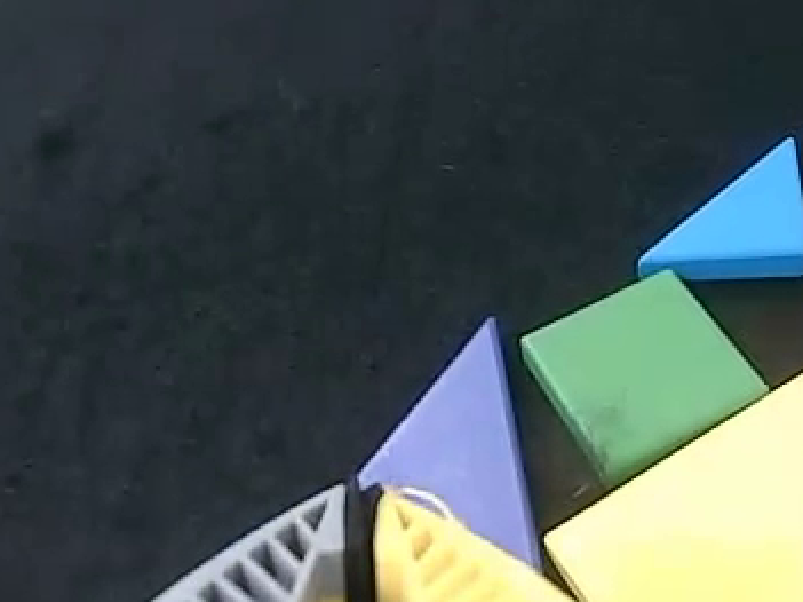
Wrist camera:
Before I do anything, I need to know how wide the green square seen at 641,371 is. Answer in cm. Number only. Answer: 3.5
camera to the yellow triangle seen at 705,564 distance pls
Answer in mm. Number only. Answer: 176
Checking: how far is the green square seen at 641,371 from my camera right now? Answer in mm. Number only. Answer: 198
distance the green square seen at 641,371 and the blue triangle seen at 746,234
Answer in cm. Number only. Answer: 4.0
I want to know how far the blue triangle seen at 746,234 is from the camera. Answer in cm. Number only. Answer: 21.3
